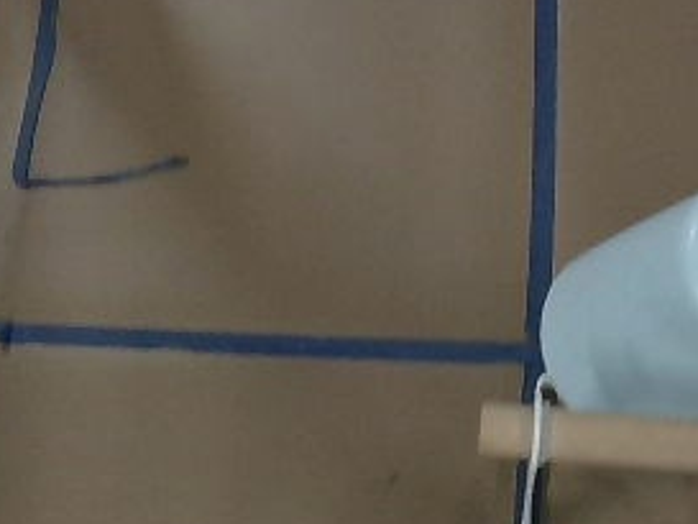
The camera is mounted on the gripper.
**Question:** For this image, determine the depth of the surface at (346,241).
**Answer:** about 52.5 centimetres

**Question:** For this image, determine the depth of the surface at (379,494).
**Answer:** about 48.0 centimetres

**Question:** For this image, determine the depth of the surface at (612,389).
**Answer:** about 36.4 centimetres

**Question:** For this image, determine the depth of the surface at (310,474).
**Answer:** about 48.7 centimetres

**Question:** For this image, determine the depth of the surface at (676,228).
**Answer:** about 34.1 centimetres

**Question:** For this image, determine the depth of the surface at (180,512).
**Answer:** about 48.9 centimetres

